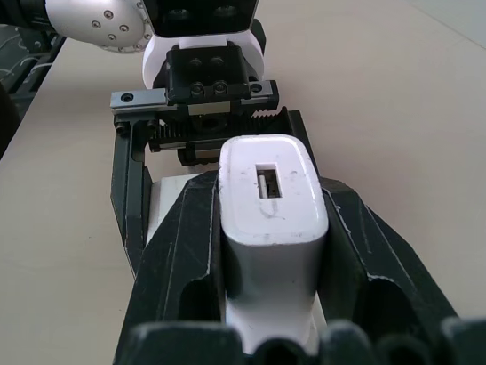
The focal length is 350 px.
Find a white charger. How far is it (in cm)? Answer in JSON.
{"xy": [273, 227], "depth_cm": 7.0}
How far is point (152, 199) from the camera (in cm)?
13.7
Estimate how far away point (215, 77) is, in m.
0.155
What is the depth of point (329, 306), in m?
0.071
